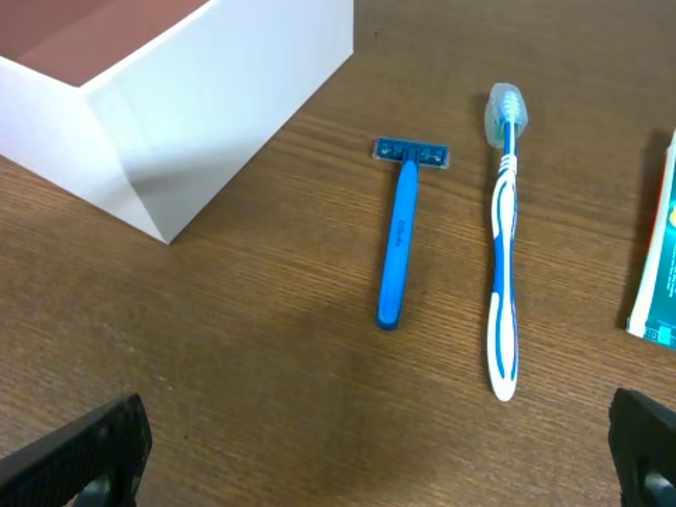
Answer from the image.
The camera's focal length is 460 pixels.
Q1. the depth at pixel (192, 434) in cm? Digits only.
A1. 18.7

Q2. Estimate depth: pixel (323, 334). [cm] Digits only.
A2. 20.9

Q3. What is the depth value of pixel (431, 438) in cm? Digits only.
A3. 18.3

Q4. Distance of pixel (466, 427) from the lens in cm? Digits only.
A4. 18.5

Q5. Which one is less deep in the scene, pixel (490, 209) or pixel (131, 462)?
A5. pixel (131, 462)

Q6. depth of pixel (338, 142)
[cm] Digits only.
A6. 27.5

